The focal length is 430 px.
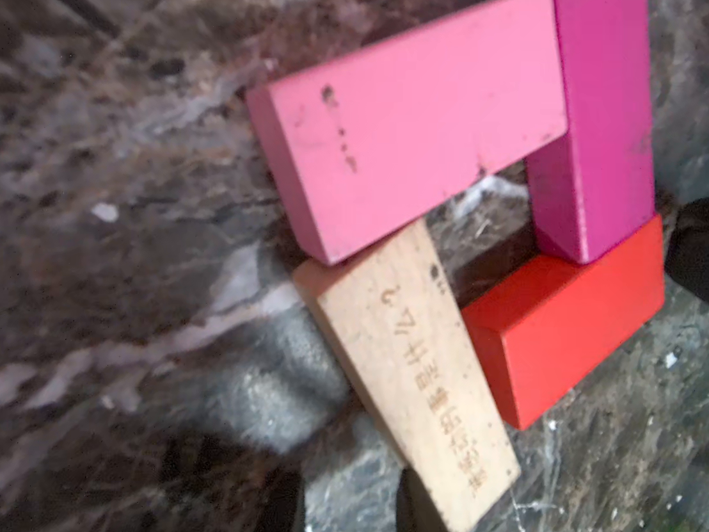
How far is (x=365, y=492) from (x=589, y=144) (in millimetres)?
94

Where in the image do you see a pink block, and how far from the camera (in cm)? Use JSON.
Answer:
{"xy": [413, 121], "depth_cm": 7.4}

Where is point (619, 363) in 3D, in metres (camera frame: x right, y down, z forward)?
(0.093, 0.032, 0.154)

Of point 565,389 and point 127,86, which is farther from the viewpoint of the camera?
point 565,389

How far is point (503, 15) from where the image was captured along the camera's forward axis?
77mm

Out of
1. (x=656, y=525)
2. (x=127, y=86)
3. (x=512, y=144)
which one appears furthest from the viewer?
(x=656, y=525)

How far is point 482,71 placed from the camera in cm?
7.8

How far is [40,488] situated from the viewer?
2.88 inches

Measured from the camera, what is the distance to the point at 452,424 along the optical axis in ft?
0.319

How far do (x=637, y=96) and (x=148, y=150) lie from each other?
10.7 centimetres

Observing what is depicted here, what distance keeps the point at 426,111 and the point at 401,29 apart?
22mm

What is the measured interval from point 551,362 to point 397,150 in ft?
0.224

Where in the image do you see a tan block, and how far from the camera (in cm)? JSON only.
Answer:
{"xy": [413, 367], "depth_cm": 8.8}

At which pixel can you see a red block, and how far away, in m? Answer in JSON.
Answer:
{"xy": [567, 323], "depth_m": 0.108}

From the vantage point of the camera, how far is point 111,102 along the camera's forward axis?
6.5cm

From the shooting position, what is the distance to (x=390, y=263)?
0.259 ft

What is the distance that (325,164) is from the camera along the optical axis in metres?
0.068

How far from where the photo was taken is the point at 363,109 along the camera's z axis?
0.069 m

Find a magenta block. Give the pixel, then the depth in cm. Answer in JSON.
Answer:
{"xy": [596, 108], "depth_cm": 9.5}

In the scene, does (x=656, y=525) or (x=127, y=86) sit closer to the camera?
(x=127, y=86)

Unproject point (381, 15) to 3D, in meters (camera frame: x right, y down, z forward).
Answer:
(0.005, -0.046, 0.082)
